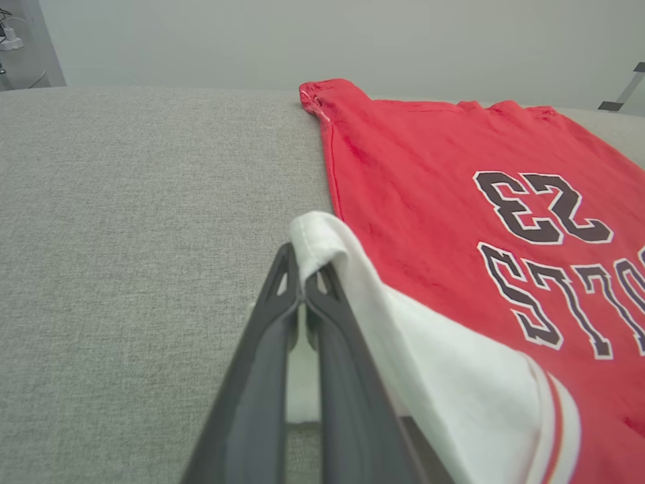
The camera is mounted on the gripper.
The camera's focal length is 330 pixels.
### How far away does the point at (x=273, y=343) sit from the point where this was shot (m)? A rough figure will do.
0.07 m.

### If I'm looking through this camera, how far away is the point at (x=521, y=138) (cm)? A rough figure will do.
35 cm.

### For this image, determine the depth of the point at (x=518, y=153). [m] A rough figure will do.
0.33 m.

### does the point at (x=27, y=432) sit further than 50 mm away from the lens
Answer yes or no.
Yes.

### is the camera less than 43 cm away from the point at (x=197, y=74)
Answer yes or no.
No.

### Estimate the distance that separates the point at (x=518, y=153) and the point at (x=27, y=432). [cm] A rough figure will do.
40 cm.

